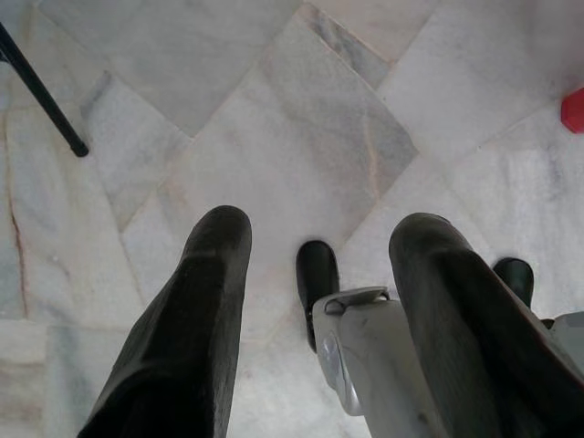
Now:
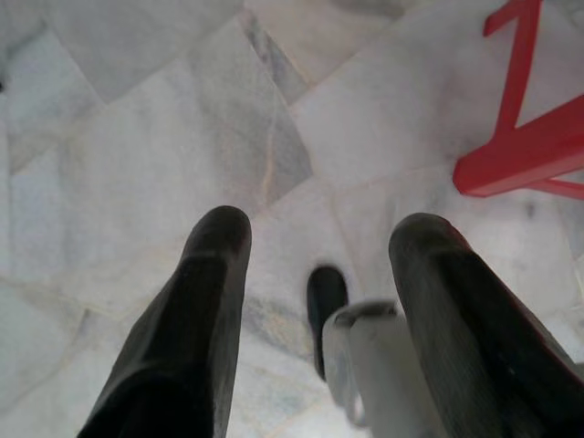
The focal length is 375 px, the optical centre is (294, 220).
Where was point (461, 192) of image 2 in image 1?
[574, 132]
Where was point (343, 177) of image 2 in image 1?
[449, 148]
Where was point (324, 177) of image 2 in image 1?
[430, 153]
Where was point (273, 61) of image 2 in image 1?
[347, 49]
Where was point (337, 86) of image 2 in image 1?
[418, 57]
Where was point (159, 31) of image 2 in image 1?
[223, 49]
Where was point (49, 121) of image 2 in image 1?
[141, 169]
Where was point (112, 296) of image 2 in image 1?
[252, 322]
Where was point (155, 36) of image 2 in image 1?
[221, 55]
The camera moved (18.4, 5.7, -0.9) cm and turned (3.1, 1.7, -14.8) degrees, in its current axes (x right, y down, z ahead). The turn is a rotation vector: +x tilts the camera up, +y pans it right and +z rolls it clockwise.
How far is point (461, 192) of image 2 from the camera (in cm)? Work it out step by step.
Same point in image 1: (574, 132)
Lens distortion: small
With the camera's turn undone = (574, 132) rotated by (-3.1, -1.7, 14.8) degrees = (566, 225)
Disparity in x = 566 − 461 = 105 px
Pixels from centre = 566 − 294 = 272 px
Depth = (focal length × move right − pixels from centre × move ahead) ÷ disparity = (375 × 18.4 − 272 × (-0.9)) ÷ 105 = (6900 − (-244.8)) ÷ 105 = 7144.8 ÷ 105 = 68.0 cm
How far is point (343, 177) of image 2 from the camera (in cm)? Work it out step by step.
Same point in image 1: (449, 148)
Lens distortion: small
With the camera's turn undone = (449, 148) rotated by (-3.1, -1.7, 14.8) degrees = (446, 209)
Disparity in x = 446 − 343 = 103 px
Pixels from centre = 446 − 294 = 152 px
Depth = (focal length × move right − pixels from centre × move ahead) ÷ disparity = (375 × 18.4 − 152 × (-0.9)) ÷ 103 = (6900 − (-136.8)) ÷ 103 = 7036.8 ÷ 103 = 68.3 cm
